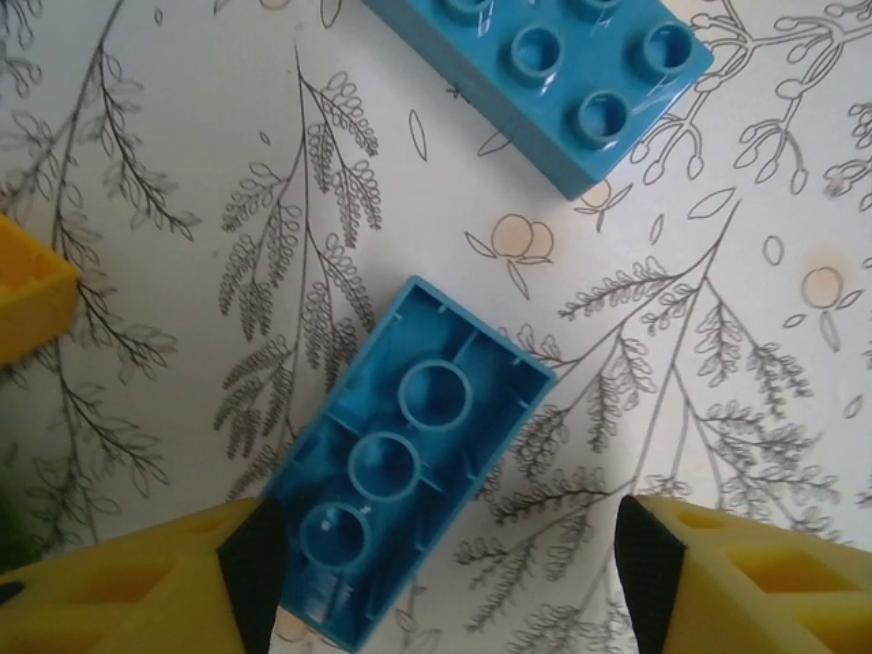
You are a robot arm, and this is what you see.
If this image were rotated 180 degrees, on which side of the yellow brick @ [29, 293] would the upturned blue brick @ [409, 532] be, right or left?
left
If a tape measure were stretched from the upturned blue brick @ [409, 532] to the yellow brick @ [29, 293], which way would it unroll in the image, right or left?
left
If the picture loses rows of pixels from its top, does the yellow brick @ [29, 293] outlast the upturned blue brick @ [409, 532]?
no
